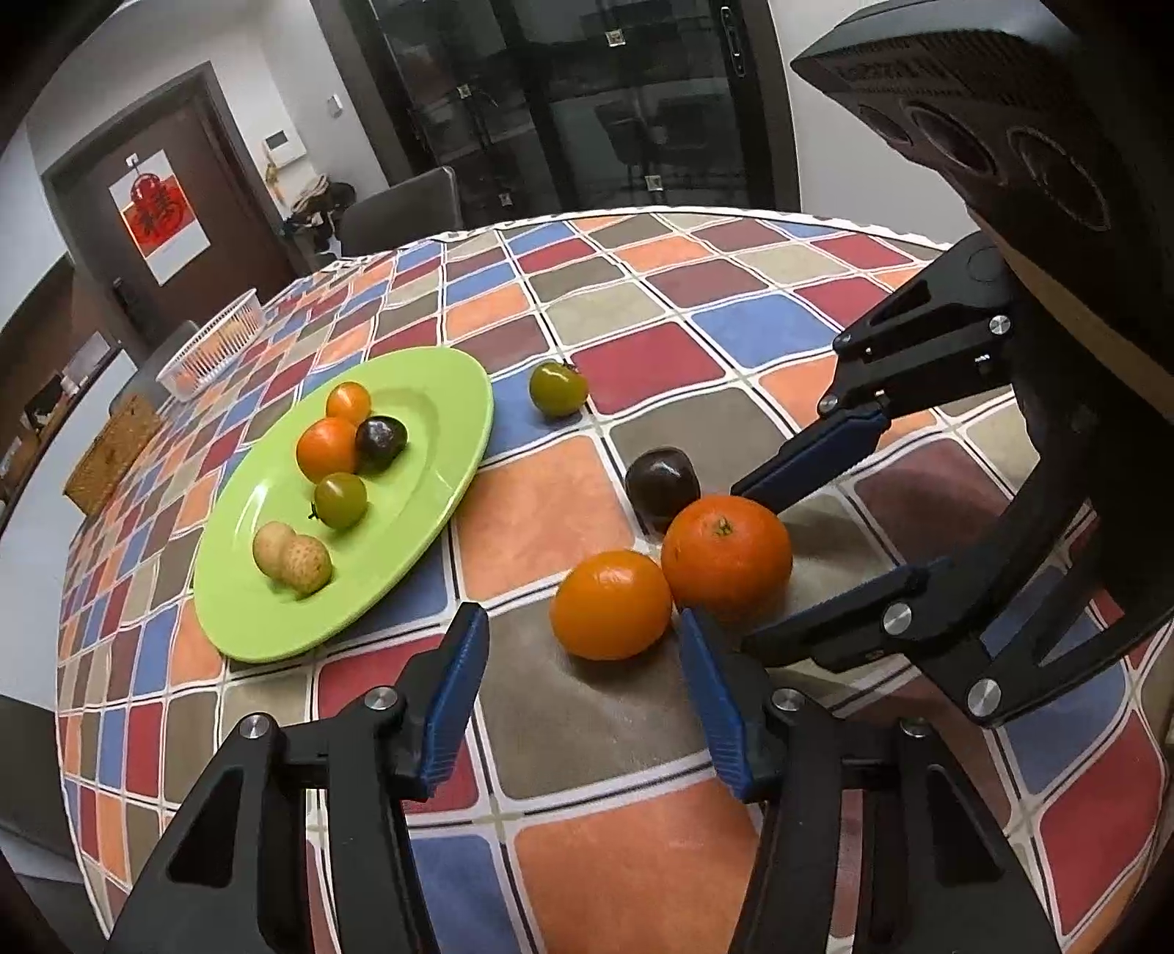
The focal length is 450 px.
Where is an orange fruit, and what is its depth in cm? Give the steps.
Location: (613, 604)
Endpoints: (550, 605), (671, 605)
Span in the image = 671 - 550 = 121 px
True span ~ 3.5 cm
Depth = focal length * true span / span in the image = 450 * 3.5 / 121 = 13.0 cm
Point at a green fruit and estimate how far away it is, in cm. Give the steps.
Location: (560, 392)
Endpoints: (535, 367), (578, 410)
Span in the image = sqrt((578 - 535)**2 + (410 - 367)**2) = 61 px
True span ~ 2.9 cm
Depth = focal length * true span / span in the image = 450 * 2.9 / 61 = 21.4 cm
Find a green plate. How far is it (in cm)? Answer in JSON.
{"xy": [442, 395], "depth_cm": 23.7}
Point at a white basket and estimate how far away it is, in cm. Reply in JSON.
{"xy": [230, 332], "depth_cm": 57.6}
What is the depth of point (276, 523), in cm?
18.9
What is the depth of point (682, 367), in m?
0.221
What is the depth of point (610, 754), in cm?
11.8
